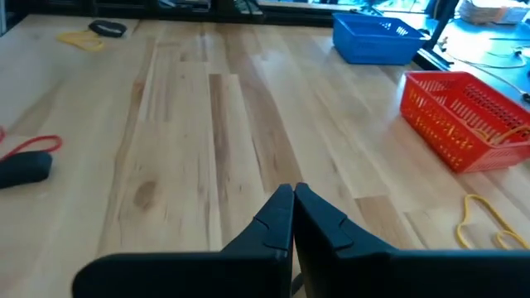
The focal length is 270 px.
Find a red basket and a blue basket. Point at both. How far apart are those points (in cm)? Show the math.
Red basket: pixel (460, 98), depth ≈ 39.5 cm
Blue basket: pixel (374, 40), depth ≈ 46.2 cm
Offset across the image ≈ 15.2 cm
Depth offset = 46.2 - 39.5 = 6.7 cm
Straight-line distance = sqrt(offset across the image^2 + depth offset^2) = sqrt(15.2^2 + 6.7^2) = 16.6 cm
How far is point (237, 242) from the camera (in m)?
0.061
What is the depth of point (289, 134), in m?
0.330
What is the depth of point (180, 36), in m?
0.501
